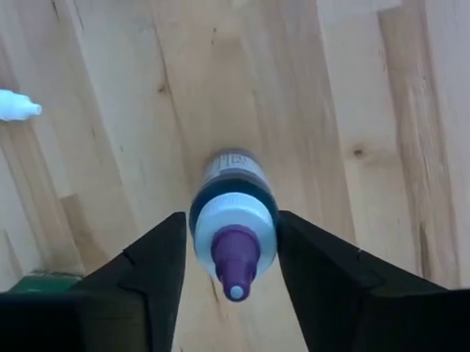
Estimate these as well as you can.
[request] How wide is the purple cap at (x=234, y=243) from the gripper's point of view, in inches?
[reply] roughly 0.4 in
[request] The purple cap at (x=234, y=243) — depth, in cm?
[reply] 8.8 cm.
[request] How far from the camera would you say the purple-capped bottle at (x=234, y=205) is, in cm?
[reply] I'd say 9.4 cm.
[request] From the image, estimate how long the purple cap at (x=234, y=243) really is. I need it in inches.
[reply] 0.8 in.
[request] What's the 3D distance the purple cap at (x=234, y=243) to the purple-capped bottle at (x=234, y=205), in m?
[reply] ~0.012 m
